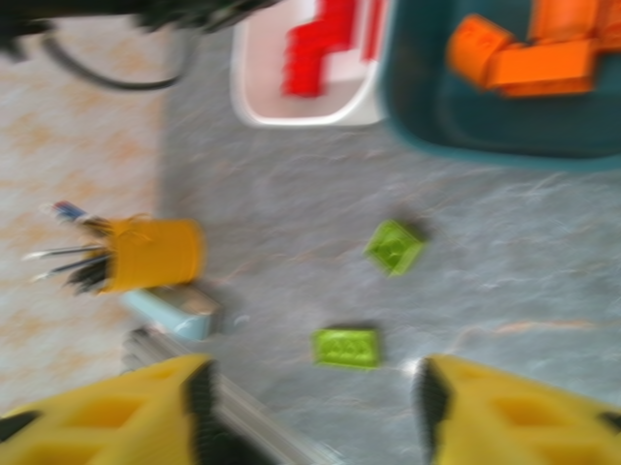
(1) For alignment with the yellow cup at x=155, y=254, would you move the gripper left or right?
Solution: Left, as far as I can tell.
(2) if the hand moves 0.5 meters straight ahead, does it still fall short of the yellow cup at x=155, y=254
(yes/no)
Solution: No.
